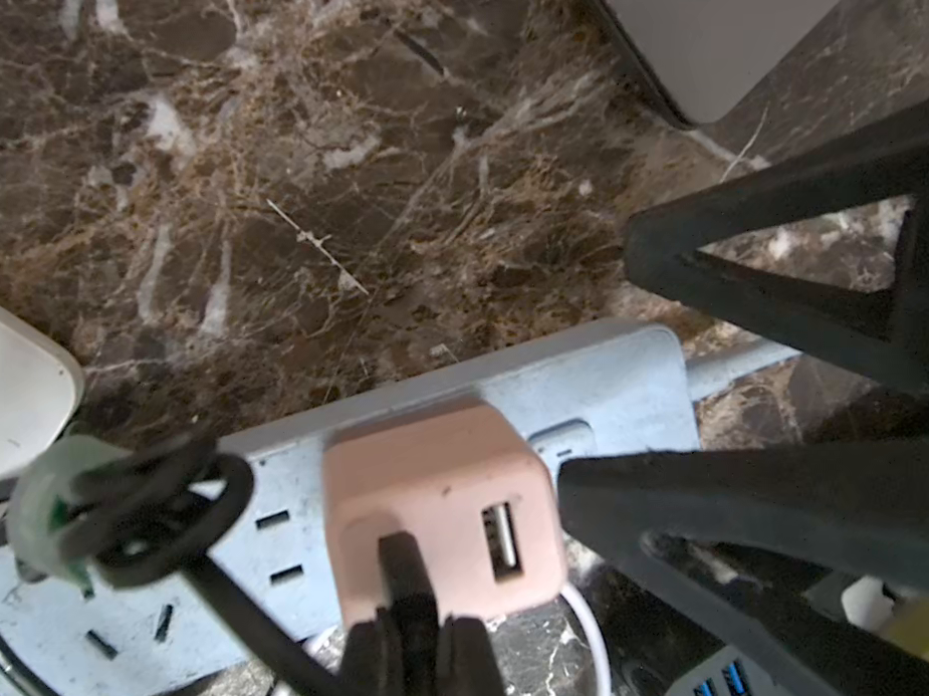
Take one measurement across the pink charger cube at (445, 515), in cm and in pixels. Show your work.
Real span ~ 3.9 cm
Edges: (326, 539), (554, 494)
Span in pixels = sqrt((554 - 326)**2 + (539 - 494)**2) = 232 px
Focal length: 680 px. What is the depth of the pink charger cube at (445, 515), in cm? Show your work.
Depth = focal length * real span / span in pixels = 680 * 3.9 / 232 = 11.4 cm
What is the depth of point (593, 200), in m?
0.196
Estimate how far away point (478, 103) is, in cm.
18.7
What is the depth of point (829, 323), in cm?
15.6
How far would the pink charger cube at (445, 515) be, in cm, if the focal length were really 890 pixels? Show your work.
Depth = focal length * real span / span in pixels = 890 * 3.9 / 232 = 15.0 cm
